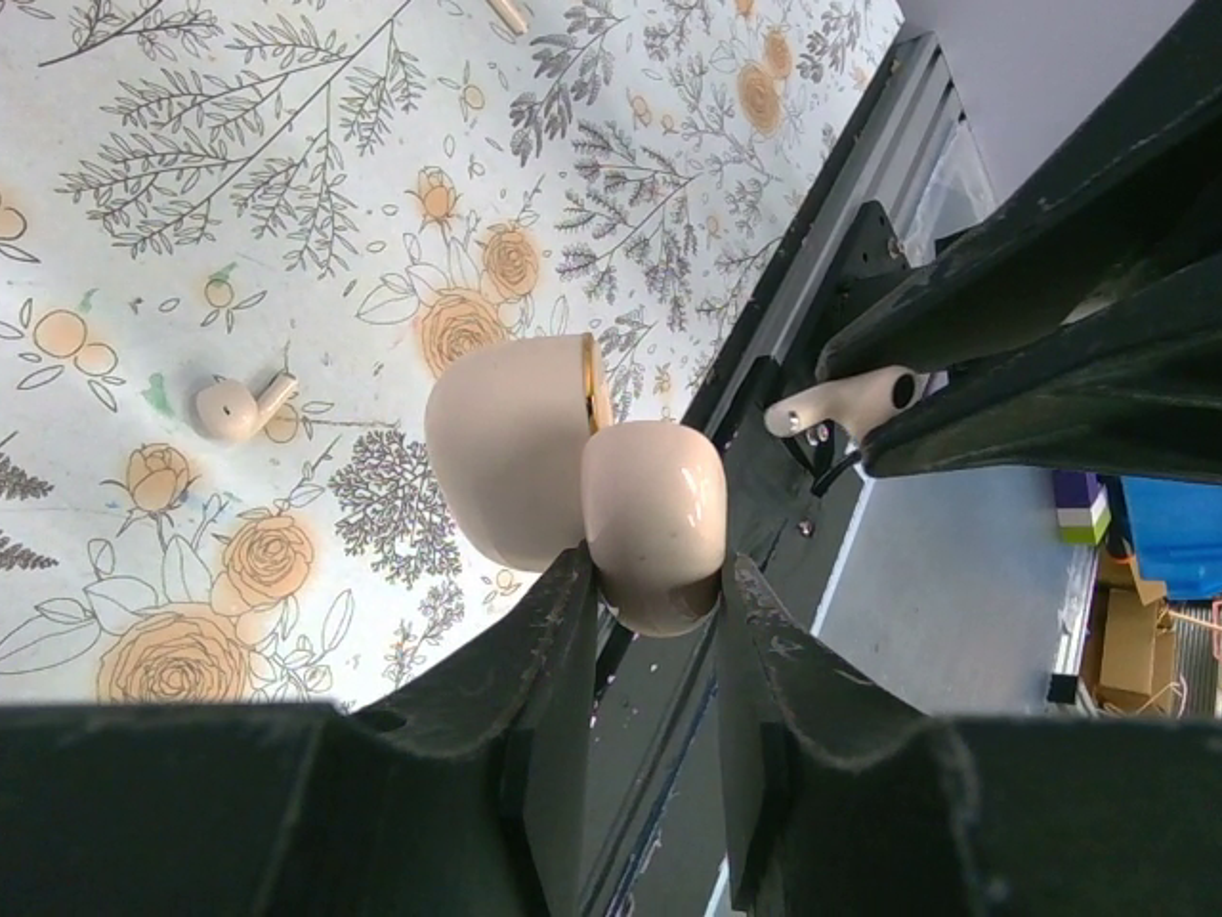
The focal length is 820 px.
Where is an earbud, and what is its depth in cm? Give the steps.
Pixel: (231, 411)
Edge pixels: (198, 412), (283, 404)
Size in the image = sqrt((283 - 198)**2 + (412 - 404)**2) = 85 px
Actual size ~ 2.4 cm
Depth = focal length * actual size / size in the image = 820 * 2.4 / 85 = 23.2 cm
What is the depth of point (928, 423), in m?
0.140
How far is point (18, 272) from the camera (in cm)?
20.9
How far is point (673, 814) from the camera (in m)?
0.376
